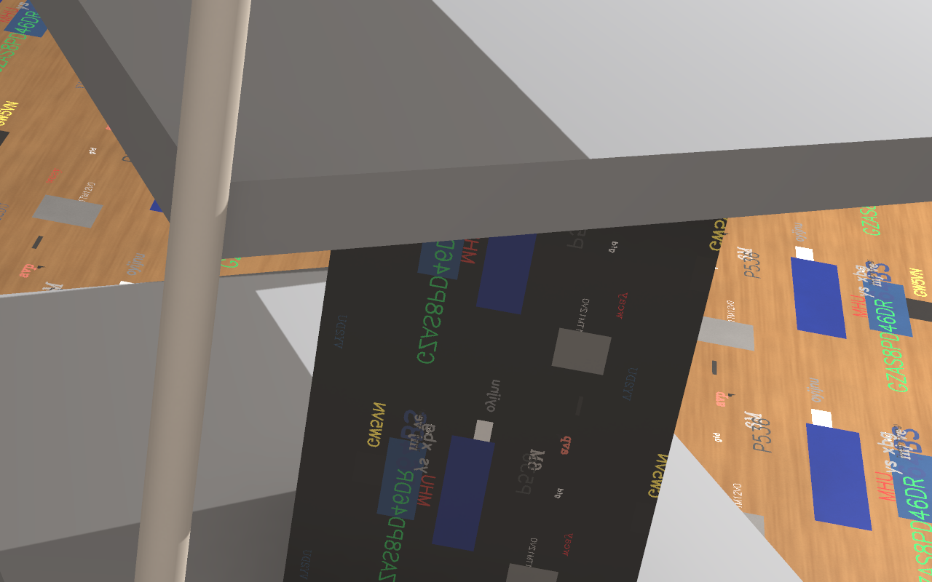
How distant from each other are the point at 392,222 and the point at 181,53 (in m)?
0.064

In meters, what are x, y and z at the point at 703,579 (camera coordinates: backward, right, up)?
(-0.623, 0.071, -0.087)

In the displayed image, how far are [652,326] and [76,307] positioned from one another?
25.4cm

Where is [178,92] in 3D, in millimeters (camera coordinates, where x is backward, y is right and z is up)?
(-424, -59, 41)

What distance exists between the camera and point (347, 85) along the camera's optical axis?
44.0 centimetres

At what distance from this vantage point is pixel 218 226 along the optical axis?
15.44 inches

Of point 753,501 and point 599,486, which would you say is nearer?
point 599,486

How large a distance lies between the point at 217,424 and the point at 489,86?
0.234 metres

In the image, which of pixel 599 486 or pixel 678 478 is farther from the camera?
pixel 678 478

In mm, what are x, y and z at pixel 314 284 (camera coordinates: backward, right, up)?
(-738, -54, 2)

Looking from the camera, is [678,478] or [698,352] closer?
[678,478]

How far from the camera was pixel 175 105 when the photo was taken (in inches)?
16.47

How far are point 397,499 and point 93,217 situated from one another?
25.82 inches

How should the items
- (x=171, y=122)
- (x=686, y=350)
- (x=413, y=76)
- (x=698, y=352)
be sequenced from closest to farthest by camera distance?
(x=171, y=122), (x=413, y=76), (x=686, y=350), (x=698, y=352)

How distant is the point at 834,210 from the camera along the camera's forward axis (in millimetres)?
1329

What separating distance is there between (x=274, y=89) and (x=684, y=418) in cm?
67.8

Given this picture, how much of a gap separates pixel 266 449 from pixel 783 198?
0.240 metres

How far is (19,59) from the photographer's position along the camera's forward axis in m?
1.332

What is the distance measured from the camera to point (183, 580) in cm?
43.7

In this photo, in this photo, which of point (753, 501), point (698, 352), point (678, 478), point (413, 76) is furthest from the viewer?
point (698, 352)

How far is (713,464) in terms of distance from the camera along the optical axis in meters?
1.051

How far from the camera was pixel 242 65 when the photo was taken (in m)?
0.378

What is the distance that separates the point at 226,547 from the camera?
600mm
